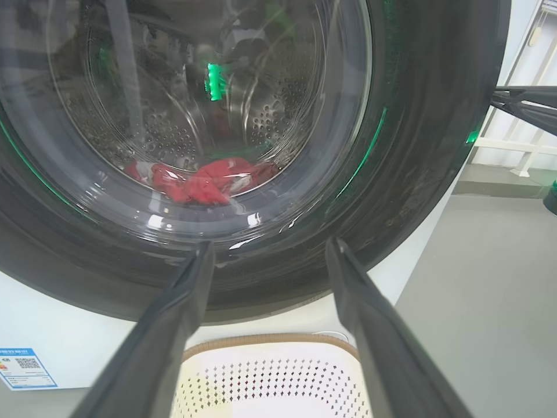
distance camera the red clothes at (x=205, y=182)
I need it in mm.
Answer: 352 millimetres.
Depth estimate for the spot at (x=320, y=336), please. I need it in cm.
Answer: 42.4 centimetres.
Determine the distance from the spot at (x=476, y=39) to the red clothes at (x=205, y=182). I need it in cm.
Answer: 29.6 centimetres.
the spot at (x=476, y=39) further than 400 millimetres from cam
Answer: No.
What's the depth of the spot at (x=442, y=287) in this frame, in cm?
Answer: 73.6 centimetres.
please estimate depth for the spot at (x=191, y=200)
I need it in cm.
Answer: 34.7 centimetres.
